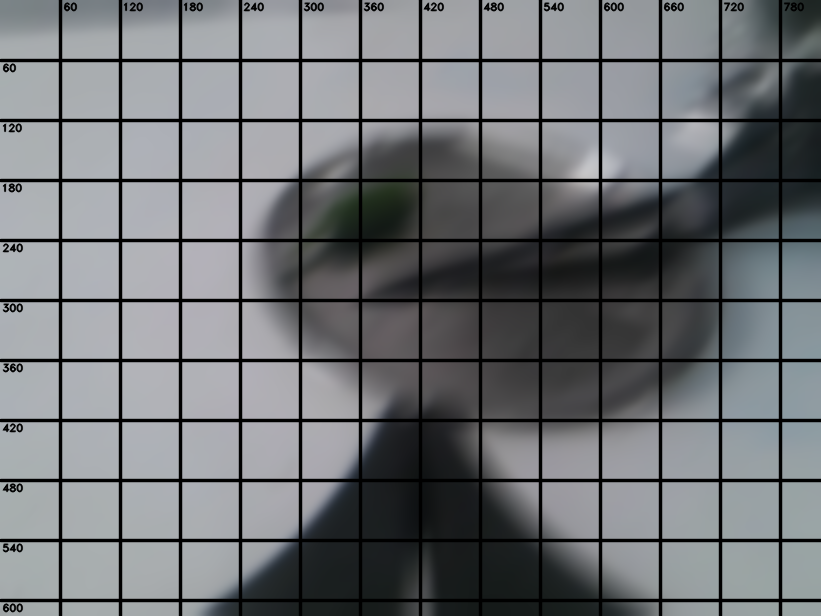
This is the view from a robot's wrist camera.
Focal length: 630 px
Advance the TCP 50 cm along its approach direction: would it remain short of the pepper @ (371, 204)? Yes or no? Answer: no
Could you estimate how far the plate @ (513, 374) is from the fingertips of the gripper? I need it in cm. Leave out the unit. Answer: 19.0
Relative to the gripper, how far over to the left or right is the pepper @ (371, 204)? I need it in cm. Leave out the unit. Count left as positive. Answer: 2.4
